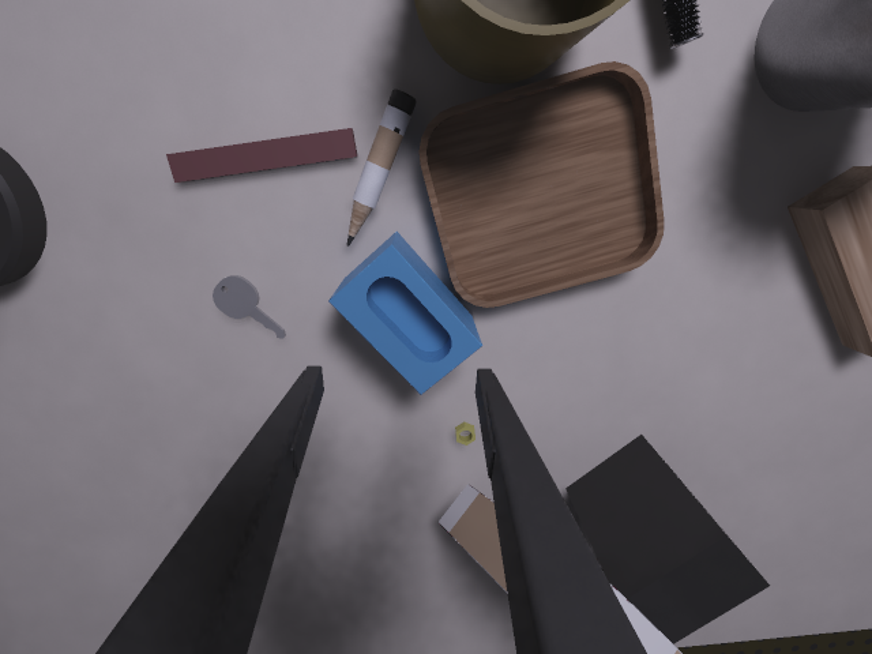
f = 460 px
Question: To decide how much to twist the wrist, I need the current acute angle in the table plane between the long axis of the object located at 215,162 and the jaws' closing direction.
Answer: 9 deg

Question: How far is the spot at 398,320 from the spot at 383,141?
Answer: 95 mm

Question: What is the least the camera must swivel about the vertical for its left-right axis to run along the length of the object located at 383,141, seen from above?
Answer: 66 deg

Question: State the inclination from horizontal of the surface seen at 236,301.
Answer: 0 deg

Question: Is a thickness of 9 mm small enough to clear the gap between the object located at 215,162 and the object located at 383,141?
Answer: no

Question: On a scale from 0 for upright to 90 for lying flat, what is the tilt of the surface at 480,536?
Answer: 0 deg

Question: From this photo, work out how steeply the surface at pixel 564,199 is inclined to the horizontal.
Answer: 0 deg

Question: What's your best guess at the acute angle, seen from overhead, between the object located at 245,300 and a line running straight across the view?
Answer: 45 deg

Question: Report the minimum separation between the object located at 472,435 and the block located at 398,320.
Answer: 56 mm

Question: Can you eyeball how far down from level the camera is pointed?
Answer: 71 deg

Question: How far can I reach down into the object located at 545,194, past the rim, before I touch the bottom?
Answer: 14 mm

